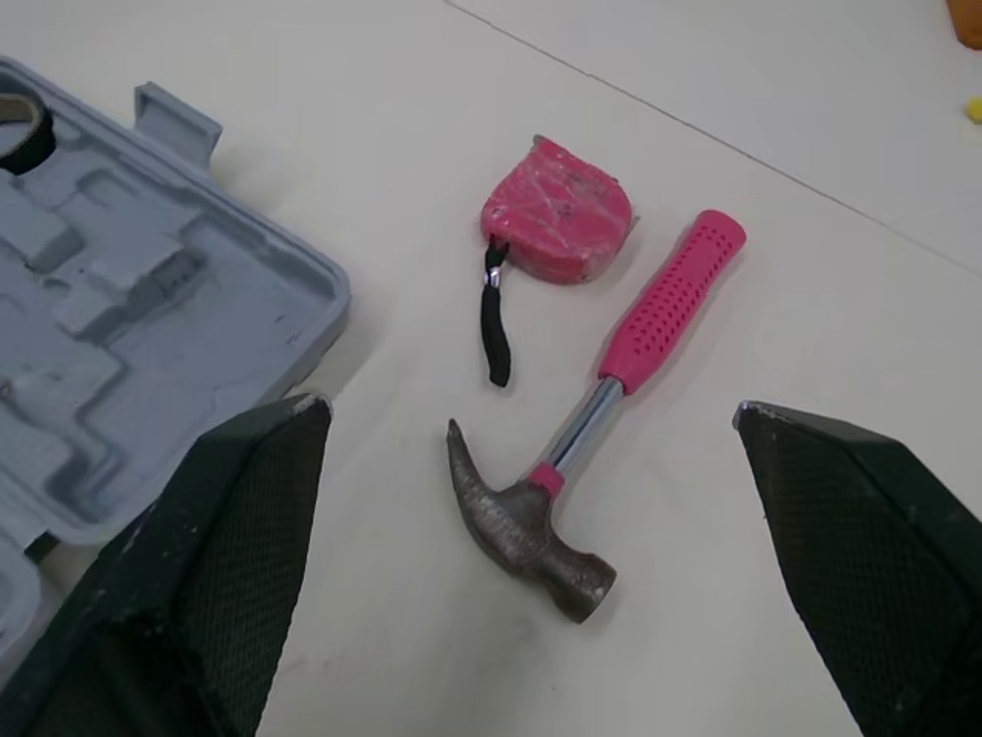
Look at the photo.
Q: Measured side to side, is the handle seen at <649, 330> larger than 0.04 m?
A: nope
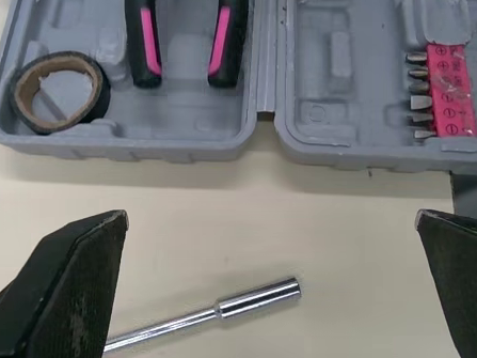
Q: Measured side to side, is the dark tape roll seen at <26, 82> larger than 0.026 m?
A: yep
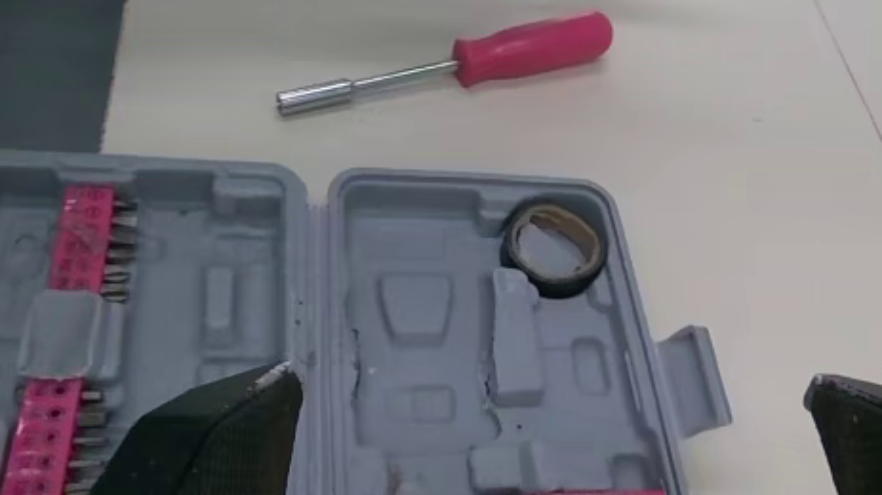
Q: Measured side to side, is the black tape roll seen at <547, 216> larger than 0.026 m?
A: yep
